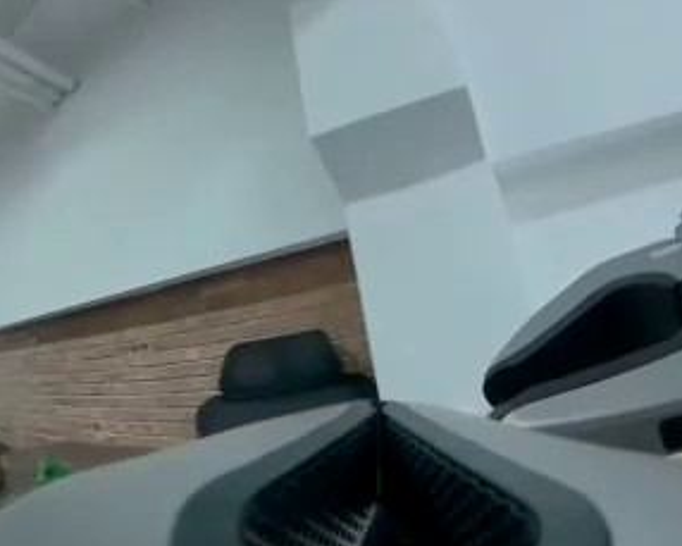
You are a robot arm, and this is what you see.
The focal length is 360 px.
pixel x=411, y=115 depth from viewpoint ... 32 inches
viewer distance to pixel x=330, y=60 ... 36 inches
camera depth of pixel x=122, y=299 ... 63 inches
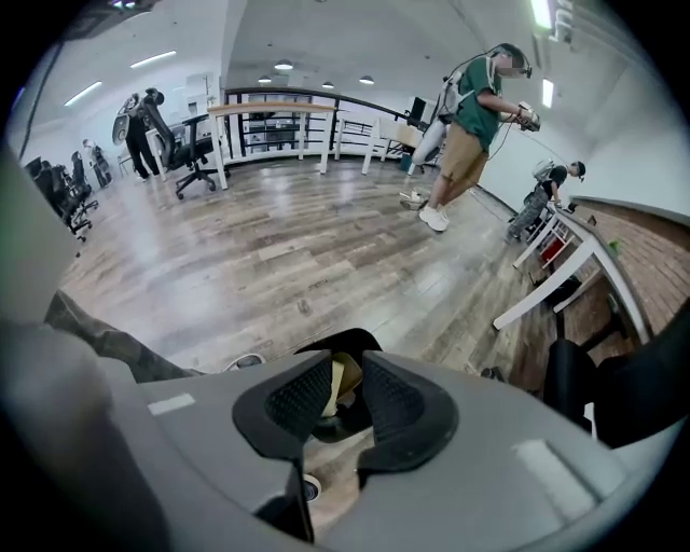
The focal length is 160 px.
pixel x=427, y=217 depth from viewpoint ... 56 inches
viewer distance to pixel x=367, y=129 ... 101 inches
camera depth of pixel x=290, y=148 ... 86 inches
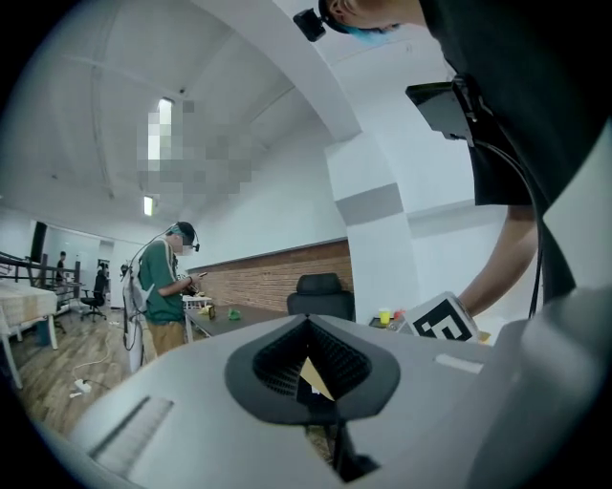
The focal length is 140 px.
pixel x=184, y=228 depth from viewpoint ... 40 inches
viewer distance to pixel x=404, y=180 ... 35 inches
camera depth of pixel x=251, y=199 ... 79 inches
